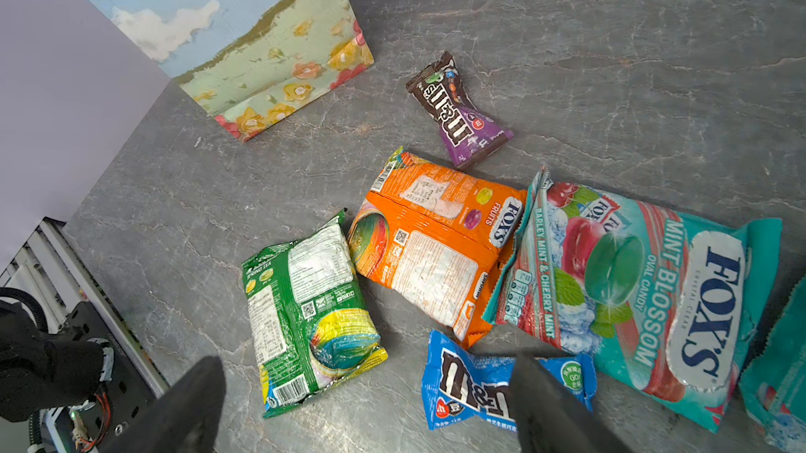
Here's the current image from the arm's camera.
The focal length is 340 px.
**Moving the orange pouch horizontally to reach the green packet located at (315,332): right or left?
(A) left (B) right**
(A)

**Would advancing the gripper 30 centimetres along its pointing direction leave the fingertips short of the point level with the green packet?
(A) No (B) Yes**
(A)

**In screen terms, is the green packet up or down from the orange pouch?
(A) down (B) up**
(A)

